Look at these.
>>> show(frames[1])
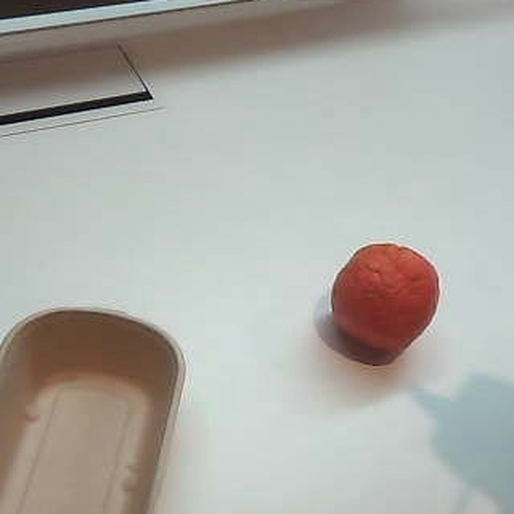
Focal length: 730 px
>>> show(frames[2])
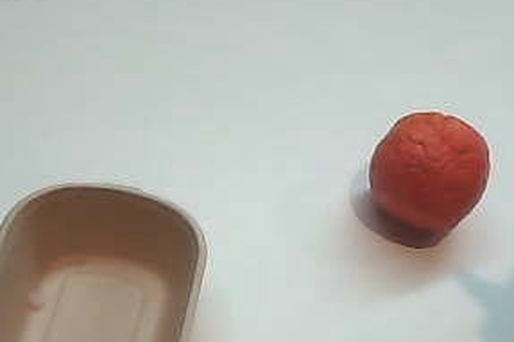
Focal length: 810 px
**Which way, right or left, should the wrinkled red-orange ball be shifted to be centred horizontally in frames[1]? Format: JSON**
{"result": "left"}

